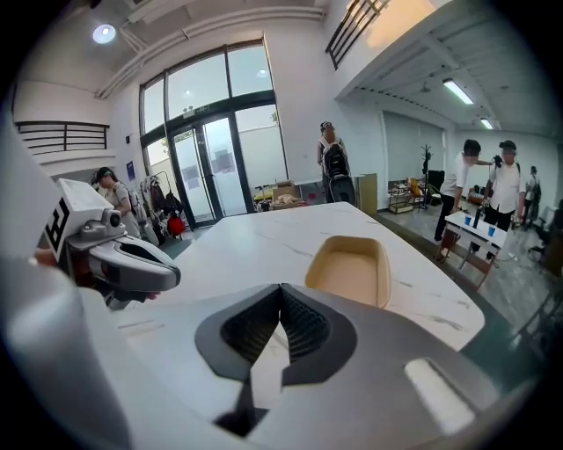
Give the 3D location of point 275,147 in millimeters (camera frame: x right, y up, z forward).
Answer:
(-121, 1581, 2676)

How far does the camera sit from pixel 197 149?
2.58 m

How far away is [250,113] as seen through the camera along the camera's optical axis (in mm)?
2415

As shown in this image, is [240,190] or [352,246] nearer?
[352,246]

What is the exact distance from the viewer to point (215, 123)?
7.992ft

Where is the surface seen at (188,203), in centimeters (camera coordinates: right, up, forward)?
(-237.4, 42.7, 300.7)

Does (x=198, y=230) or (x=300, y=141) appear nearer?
(x=300, y=141)

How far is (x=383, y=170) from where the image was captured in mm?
2652

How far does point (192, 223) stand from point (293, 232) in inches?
142.96

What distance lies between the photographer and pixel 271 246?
1.255 feet

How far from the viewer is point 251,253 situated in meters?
0.36

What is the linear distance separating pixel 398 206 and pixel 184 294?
408.0cm

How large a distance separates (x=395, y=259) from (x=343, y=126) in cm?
312.2

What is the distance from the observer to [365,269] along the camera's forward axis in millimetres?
221

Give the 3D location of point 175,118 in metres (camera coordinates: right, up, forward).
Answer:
(-2.507, 2.420, 2.182)

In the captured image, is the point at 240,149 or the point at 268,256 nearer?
the point at 268,256

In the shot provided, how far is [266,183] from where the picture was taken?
293.0 cm

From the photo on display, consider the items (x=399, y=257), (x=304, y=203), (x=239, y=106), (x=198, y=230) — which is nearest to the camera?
(x=399, y=257)

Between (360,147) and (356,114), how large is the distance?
29.32 inches

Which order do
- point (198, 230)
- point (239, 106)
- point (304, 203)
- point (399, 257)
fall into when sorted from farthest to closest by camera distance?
point (198, 230) > point (239, 106) > point (304, 203) > point (399, 257)

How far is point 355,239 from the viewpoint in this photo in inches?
10.08

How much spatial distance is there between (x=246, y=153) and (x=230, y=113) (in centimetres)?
99.0

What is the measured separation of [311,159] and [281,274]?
2.73 m
